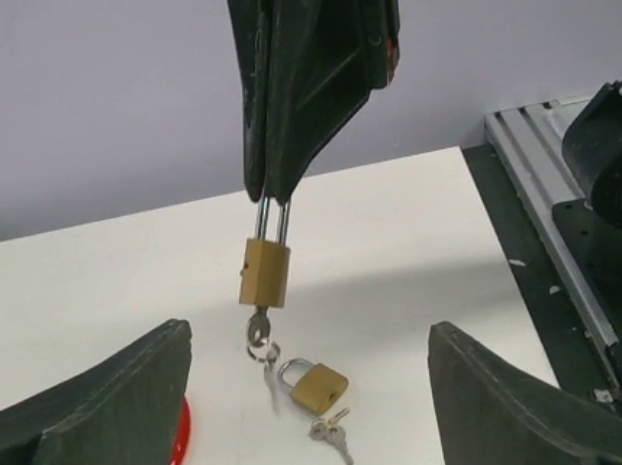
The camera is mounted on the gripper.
Q: distance left right from fingers to the padlock located at <319, 390>? Use centimetres. Positive means right.
A: 0.3
